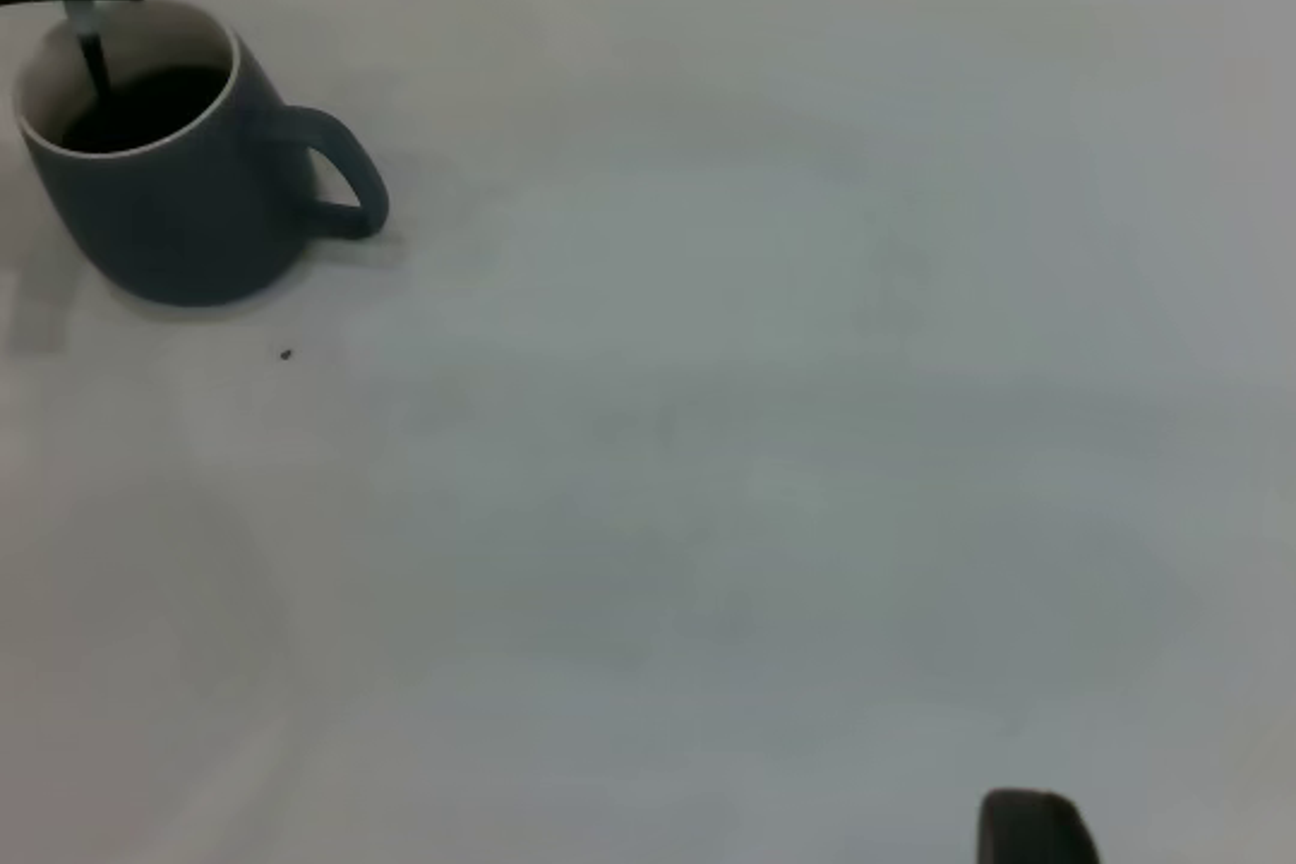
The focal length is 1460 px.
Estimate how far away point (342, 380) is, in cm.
56.0
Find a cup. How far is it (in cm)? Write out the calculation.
Position in the image: (195, 217)
Edges: (57, 207), (279, 98)
Apparent span = √((279 - 57)² + (207 - 98)²) = 247 px
Actual span ≈ 9.0 cm
Depth = focal length · actual span / apparent span = 1460 · 9.0 / 247 = 53.2 cm
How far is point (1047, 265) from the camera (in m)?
0.59
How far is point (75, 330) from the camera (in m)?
0.57
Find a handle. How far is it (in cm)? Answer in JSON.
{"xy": [318, 130], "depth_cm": 54.8}
